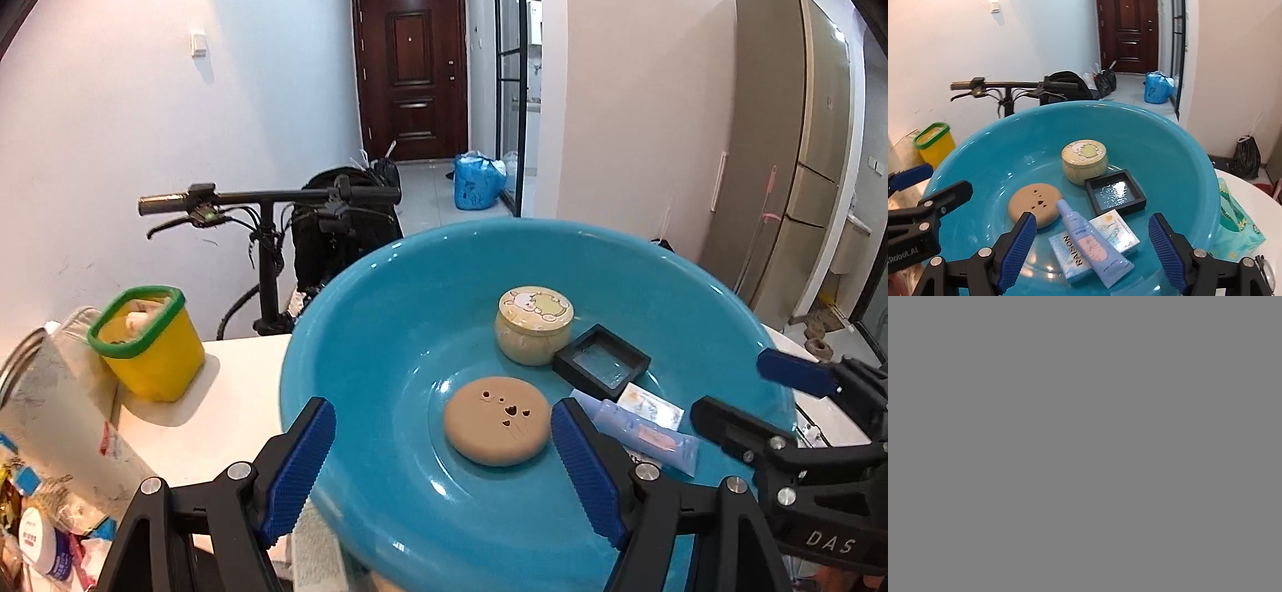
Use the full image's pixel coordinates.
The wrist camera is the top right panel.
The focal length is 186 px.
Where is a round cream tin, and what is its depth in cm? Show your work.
Location: (1085, 162)
Endpoints: (1062, 166), (1107, 159)
Size in the image = √((1107 - 1062)² + (166 - 159)²) = 46 px
Physical size ≈ 6.9 cm
Depth = focal length × physical size / size in the image = 186 × 6.9 / 46 = 27.9 cm
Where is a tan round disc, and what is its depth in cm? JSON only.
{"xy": [1036, 204], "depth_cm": 24.3}
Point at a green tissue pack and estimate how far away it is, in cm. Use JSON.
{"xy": [1233, 221], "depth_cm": 16.1}
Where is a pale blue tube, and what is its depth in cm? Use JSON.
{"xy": [1092, 242], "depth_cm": 17.5}
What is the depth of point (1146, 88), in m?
2.27
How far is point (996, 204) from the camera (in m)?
0.25
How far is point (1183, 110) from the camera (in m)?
1.34
